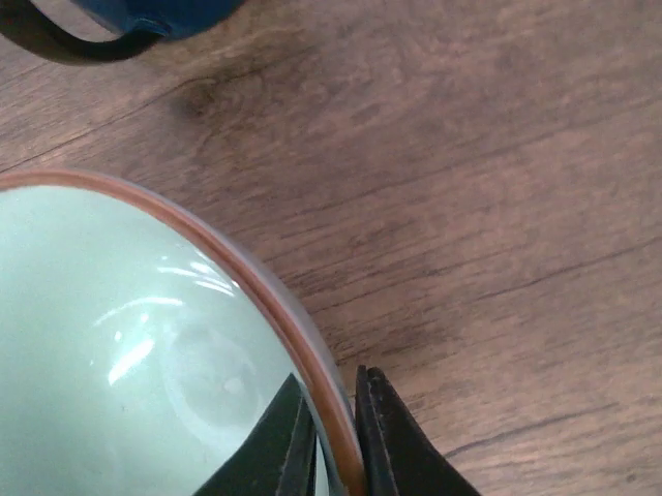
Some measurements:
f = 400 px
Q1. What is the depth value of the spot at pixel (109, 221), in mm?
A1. about 102 mm

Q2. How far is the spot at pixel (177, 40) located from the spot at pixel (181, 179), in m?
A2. about 0.057 m

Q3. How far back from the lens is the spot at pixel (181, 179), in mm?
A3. about 154 mm

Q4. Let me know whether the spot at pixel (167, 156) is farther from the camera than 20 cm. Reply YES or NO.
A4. NO

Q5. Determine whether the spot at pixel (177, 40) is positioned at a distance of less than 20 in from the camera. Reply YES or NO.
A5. YES

